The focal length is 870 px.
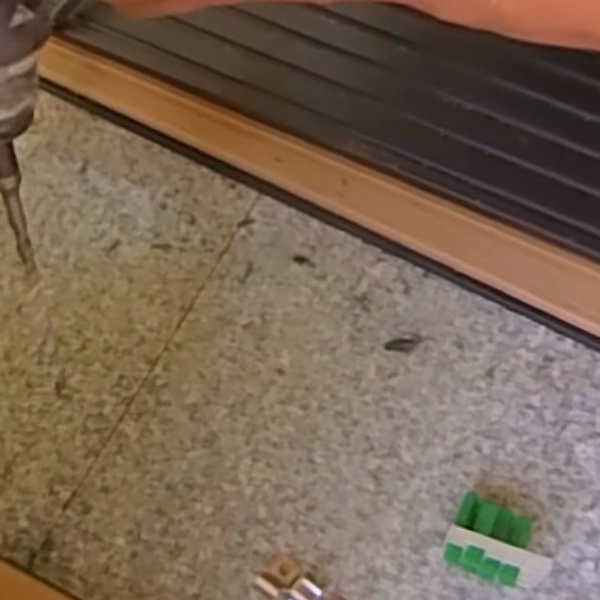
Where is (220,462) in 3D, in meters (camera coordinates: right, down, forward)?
(-0.035, 0.073, 0.391)

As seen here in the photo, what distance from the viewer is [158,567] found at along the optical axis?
1.215ft

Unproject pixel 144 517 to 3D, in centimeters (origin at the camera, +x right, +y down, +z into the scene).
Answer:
(-6.7, 9.4, 38.2)

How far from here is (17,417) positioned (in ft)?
1.33

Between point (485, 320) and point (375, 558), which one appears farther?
point (485, 320)

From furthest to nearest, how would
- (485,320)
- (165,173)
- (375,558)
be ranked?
(165,173) > (485,320) > (375,558)

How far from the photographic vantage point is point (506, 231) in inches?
15.25

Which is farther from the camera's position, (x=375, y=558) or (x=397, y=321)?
(x=397, y=321)

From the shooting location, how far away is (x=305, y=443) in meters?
0.39

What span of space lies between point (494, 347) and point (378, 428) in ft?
0.22

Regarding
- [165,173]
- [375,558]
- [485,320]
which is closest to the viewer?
[375,558]

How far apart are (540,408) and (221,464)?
146 mm

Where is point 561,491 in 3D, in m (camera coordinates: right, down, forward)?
(0.114, 0.084, 0.373)

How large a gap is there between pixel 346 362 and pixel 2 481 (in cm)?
16.1

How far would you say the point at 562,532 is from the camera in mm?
368

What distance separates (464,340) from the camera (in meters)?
0.41

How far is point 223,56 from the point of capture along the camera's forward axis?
16.23 inches

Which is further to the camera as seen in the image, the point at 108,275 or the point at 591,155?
the point at 108,275

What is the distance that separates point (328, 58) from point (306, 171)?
5.4cm

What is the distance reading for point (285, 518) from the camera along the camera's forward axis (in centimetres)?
37.9

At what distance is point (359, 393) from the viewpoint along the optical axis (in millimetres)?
400

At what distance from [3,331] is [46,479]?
7.7 cm

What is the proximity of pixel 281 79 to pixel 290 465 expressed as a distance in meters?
0.18
